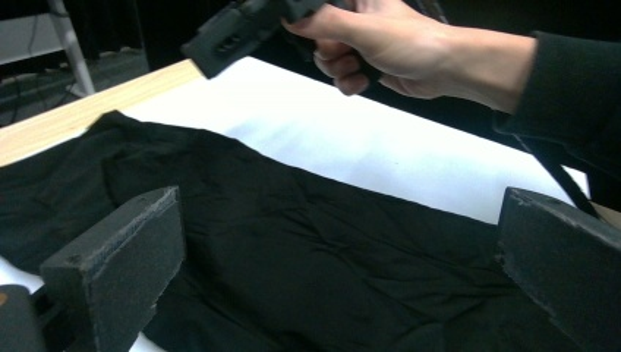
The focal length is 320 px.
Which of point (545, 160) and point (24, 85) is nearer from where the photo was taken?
point (545, 160)

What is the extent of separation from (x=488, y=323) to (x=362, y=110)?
0.958 feet

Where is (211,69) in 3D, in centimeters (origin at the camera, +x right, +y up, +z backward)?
(-5.9, 6.3, -18.8)

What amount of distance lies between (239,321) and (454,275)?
0.164 m

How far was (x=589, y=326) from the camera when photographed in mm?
63

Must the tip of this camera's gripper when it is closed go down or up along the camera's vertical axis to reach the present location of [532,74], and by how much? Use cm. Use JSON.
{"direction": "up", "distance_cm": 7.1}

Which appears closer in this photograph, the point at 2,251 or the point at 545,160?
the point at 2,251

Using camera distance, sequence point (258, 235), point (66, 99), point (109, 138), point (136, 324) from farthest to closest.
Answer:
point (66, 99), point (109, 138), point (258, 235), point (136, 324)

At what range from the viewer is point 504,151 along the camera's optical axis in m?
0.399

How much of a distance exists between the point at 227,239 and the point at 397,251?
0.135 m

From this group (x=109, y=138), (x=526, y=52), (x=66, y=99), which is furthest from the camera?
(x=66, y=99)

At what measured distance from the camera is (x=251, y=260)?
23.1cm

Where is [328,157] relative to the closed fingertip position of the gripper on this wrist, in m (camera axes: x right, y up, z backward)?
(0.010, 0.028, -0.234)

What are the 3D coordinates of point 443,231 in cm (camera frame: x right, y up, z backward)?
(11.6, -4.8, -27.8)

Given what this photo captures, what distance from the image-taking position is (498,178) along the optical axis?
1.167 ft

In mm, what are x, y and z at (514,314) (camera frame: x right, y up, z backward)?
(146, -99, -225)

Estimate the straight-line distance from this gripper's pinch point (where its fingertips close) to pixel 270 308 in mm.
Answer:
127

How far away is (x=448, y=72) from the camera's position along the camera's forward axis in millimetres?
217

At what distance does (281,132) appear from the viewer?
1.221 feet

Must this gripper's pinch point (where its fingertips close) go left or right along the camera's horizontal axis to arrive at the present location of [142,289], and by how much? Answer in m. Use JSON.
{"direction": "left", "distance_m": 0.045}

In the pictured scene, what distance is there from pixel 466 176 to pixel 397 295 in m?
0.185

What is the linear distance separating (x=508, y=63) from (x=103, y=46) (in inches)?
86.17

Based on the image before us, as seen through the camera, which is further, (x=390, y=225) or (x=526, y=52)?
(x=390, y=225)

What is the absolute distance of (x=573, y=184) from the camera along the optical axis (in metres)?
0.277

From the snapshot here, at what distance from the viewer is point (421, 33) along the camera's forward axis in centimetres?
20.8

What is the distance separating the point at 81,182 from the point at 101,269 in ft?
0.815

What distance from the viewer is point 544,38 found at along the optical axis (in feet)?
0.649
